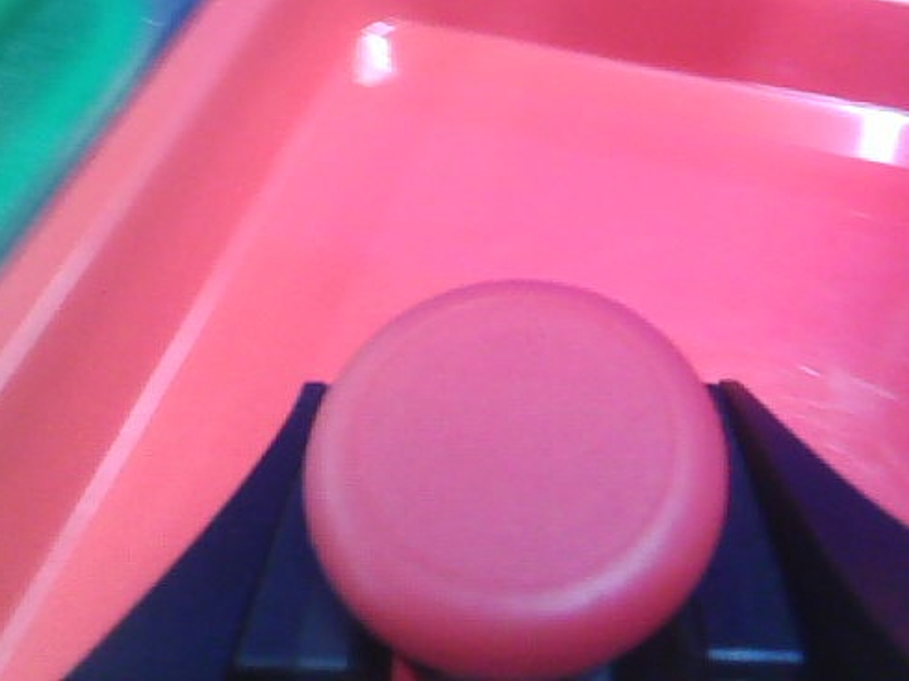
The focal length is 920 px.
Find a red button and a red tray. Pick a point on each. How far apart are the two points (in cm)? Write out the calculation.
Red button: at (516, 485), depth ≈ 8.1 cm
Red tray: at (833, 162), depth ≈ 22.5 cm
Offset across the image ≈ 8.4 cm
Depth offset = 22.5 − 8.1 = 14.4 cm
Distance = √(offset across the image² + depth offset²) = √(8.4² + 14.4²) = 16.7 cm
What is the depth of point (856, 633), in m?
0.071
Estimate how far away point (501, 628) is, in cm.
7.3
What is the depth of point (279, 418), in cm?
19.0
